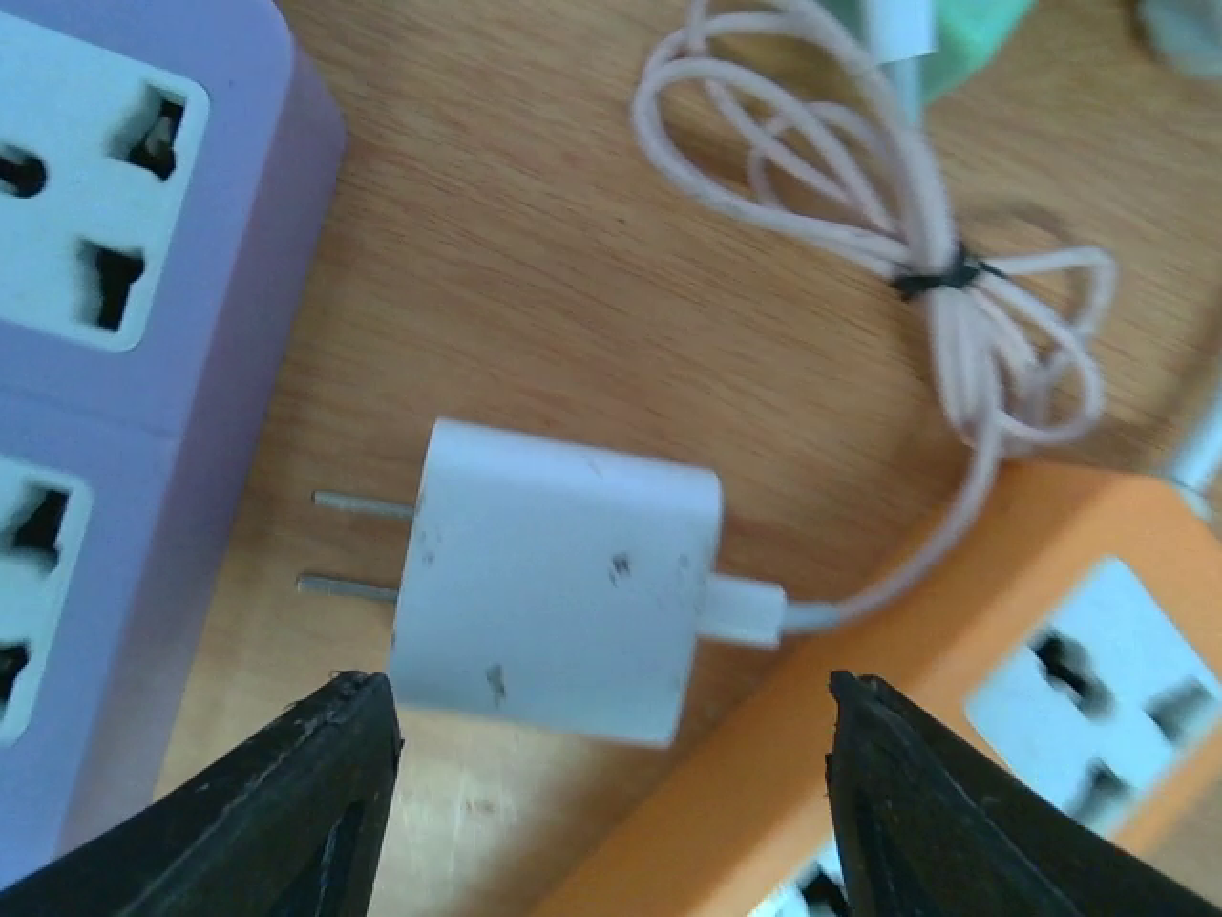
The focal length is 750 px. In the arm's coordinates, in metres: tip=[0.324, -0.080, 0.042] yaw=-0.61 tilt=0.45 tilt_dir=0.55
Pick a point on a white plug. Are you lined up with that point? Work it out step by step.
White plug: at (564, 608)
Spot straight below the gripper: (597, 691)
Gap right in the picture ≈ -0.005 m
Gap up in the picture ≈ 0.012 m
Picture right, in the arm's axes = (cos(yaw), sin(yaw)) = (cos(-0.61), sin(-0.61)) = (0.820, -0.573)
Picture up, in the arm's axes = (-sin(yaw), cos(yaw)) = (0.573, 0.820)
Move = gap right × picture right + gap up × picture up = -0.005 × (0.820, -0.573) + 0.012 × (0.573, 0.820) = (0.003, 0.013) m
Target = tip + move = (0.324, -0.080) + (0.003, 0.013) = (0.327, -0.067) m
Distance to move = √(0.003² + 0.013²) = 0.013 m
Lined up (within 0.02 m)? 0.013 < 0.02, so yes
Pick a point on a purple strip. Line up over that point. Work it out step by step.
Purple strip: at (115, 383)
Spot straight below the gripper: (597, 691)
Gap right in the picture ≈ -0.059 m
Gap up in the picture ≈ 0.043 m
Picture right, in the arm's axes = (cos(yaw), sin(yaw)) = (cos(-0.61), sin(-0.61)) = (0.820, -0.573)
Picture up, in the arm's axes = (-sin(yaw), cos(yaw)) = (0.573, 0.820)
Move = gap right × picture right + gap up × picture up = -0.059 × (0.820, -0.573) + 0.043 × (0.573, 0.820) = (-0.024, 0.069) m
Target = tip + move = (0.324, -0.080) + (-0.024, 0.069) = (0.300, -0.011) m
Distance to move = √((-0.024)² + 0.069²) = 0.073 m
Lined up before the move (within 0.02 m)? 0.073 ≥ 0.02, so no
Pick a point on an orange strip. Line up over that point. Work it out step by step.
Orange strip: at (993, 726)
Spot straight below the gripper: (597, 691)
Gap right in the picture ≈ 0.058 m
Gap up in the picture ≈ -0.007 m
Picture right, in the arm's axes = (cos(yaw), sin(yaw)) = (cos(-0.61), sin(-0.61)) = (0.820, -0.573)
Picture up, in the arm's axes = (-sin(yaw), cos(yaw)) = (0.573, 0.820)
Move = gap right × picture right + gap up × picture up = 0.058 × (0.820, -0.573) + (-0.007) × (0.573, 0.820) = (0.044, -0.039) m
Target = tip + move = (0.324, -0.080) + (0.044, -0.039) = (0.368, -0.119) m
Distance to move = √(0.044² + (-0.039)²) = 0.059 m
Lined up before the move (within 0.02 m)? 0.059 ≥ 0.02, so no
